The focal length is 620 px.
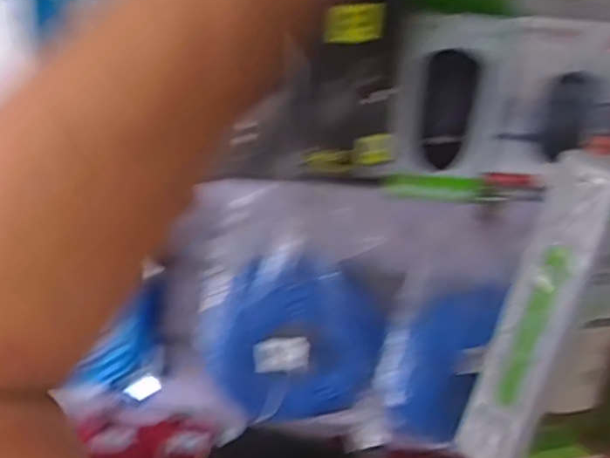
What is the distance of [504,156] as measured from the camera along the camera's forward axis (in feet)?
1.708

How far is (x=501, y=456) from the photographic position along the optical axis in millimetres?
315

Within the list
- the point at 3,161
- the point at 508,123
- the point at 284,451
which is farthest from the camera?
the point at 284,451

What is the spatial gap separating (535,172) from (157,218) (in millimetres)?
408

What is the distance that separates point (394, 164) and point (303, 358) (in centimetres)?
21.3

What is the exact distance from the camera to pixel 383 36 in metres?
0.456

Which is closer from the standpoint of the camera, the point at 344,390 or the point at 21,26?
the point at 21,26

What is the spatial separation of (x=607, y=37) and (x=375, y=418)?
37.6cm

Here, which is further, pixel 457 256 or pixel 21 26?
pixel 457 256

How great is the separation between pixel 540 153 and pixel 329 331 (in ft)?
0.822

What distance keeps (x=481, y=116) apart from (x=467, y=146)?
0.028m

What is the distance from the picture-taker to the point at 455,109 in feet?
1.645

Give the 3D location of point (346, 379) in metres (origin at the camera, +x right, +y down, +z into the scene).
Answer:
(0.039, 0.145, 0.609)

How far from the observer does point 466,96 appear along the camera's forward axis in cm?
49.5

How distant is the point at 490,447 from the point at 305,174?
0.870 feet

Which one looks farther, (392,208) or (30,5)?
(392,208)

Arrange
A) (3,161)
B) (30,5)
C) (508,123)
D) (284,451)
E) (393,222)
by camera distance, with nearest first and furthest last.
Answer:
(3,161) → (30,5) → (508,123) → (393,222) → (284,451)

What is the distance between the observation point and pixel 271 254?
0.601 metres

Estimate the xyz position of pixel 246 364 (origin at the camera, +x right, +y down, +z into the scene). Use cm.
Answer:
(-5.9, 13.5, 62.6)

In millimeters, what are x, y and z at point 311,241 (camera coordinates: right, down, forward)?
(6, 11, 581)

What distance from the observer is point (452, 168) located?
1.727 feet

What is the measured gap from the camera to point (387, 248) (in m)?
0.576

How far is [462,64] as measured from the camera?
48.2 cm
